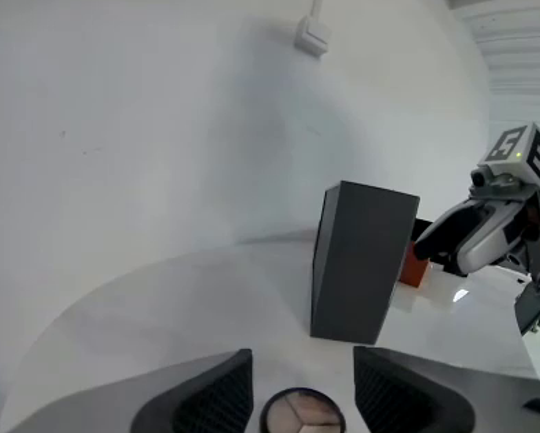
Q1. Is the spot at (434, 219) farther from the camera than the spot at (353, 217)? Return a boolean.
A1. True

Q2. Tell me if the spot at (467, 342) is nearer to the camera than 10 centimetres. Return a boolean.
A2. False

Q3. Of the two, the spot at (343, 174) and the spot at (247, 388), which one is farther back? Answer in a sentence.
A3. Comparing the spot at (247, 388) and the spot at (343, 174), the more distant object is the spot at (343, 174).

Q4. Out of the spot at (369, 224) and the spot at (353, 397), which is closer in? Answer in a sentence.
A4. Out of the spot at (369, 224) and the spot at (353, 397), closest to the camera is the spot at (353, 397).

Q5. What distance is there between the spot at (353, 397) and the spot at (434, 219)? A rough figure will do. Answer in a sentence.
A5. The real-world distance between the spot at (353, 397) and the spot at (434, 219) is approximately 118 centimetres.

